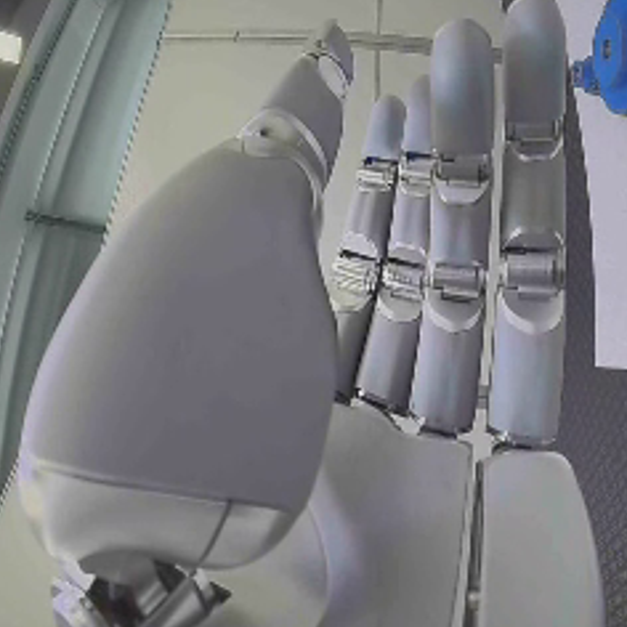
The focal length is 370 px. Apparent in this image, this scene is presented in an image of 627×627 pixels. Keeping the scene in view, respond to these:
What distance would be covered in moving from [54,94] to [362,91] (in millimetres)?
1787

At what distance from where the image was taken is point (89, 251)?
1.546 meters

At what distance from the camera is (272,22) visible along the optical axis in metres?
1.094

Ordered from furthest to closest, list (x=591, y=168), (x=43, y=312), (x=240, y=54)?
1. (x=43, y=312)
2. (x=240, y=54)
3. (x=591, y=168)

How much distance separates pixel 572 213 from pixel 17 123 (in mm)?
2230

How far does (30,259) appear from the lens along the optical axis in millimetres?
1563

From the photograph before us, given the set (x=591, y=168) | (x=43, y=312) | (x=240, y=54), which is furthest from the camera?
(x=43, y=312)

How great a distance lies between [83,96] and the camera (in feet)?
5.406

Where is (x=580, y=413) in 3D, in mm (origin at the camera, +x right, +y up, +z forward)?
(212, -76, 252)

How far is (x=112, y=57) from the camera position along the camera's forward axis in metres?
1.651

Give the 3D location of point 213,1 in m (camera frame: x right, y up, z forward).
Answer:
(-0.386, 0.956, 1.128)

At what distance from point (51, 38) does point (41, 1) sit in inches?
7.77

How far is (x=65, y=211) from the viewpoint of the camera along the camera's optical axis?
1.605 m

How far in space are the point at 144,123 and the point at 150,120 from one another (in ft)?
0.070

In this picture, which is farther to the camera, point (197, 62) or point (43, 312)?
point (43, 312)

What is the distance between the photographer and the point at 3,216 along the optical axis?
1402 millimetres

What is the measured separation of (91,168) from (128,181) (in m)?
0.760

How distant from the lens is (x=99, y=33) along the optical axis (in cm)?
167.4

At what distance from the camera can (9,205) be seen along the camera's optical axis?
1.426 m

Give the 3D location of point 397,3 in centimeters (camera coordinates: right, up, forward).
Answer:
(31.8, 85.3, 104.9)

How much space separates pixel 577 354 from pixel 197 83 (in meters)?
1.258

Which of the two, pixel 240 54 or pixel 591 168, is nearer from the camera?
pixel 591 168

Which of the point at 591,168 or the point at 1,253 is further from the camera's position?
the point at 1,253
